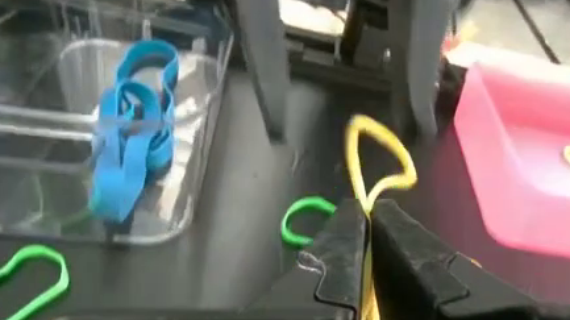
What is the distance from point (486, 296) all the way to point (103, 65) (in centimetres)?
41.2

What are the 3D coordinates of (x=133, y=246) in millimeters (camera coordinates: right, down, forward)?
(-91, 53, 272)

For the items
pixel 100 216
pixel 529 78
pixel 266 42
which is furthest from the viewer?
pixel 529 78

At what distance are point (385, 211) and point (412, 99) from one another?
2.9 cm

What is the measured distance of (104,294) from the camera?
24.8 centimetres

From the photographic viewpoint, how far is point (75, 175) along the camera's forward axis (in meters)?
0.233

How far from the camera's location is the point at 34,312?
236 mm

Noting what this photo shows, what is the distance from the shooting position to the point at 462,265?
0.225ft

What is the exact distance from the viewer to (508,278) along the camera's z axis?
0.291 m

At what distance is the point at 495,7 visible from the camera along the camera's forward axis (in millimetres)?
3273

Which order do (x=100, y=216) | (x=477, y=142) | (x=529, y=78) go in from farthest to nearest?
(x=529, y=78)
(x=477, y=142)
(x=100, y=216)

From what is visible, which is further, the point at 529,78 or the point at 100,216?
the point at 529,78

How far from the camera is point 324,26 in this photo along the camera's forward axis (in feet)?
1.654

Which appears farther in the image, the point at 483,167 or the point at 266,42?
the point at 483,167

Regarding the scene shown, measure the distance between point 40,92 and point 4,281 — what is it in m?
0.175

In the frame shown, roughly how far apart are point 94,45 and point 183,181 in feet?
0.658

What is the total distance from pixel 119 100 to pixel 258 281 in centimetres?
17.4

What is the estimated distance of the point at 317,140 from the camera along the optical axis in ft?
1.225

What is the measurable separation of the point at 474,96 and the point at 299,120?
0.161 metres

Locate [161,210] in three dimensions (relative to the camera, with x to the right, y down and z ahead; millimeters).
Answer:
(-80, 33, 293)

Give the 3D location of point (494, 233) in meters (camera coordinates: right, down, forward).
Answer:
(0.161, 0.057, 0.314)

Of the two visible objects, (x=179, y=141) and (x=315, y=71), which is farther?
(x=315, y=71)

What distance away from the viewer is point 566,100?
1.347 feet
